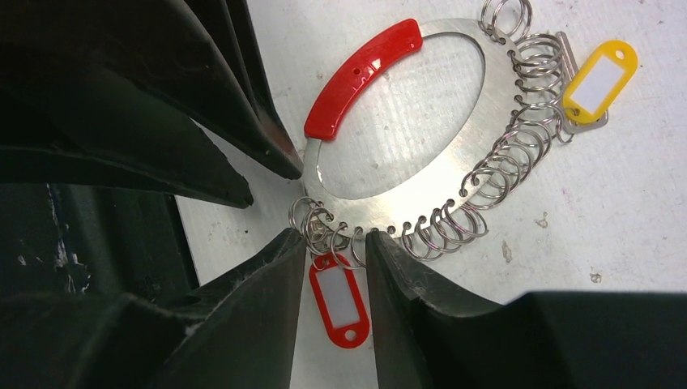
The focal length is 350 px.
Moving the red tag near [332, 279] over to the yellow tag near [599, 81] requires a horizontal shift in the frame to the right.
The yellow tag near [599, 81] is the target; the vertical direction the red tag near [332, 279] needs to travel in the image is up.
